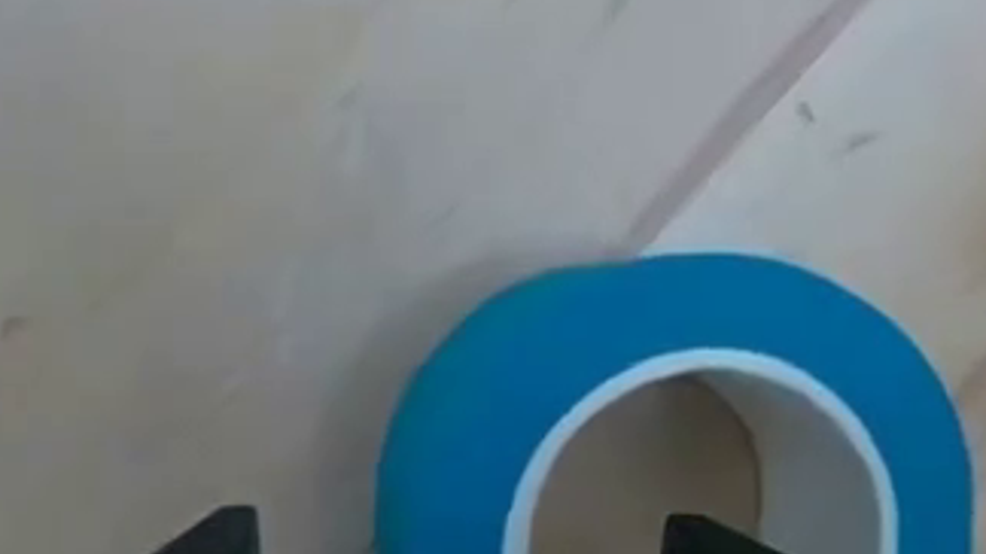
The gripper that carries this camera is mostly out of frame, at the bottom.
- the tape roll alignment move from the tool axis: right by 1.1 centimeters; up by 2.6 centimeters
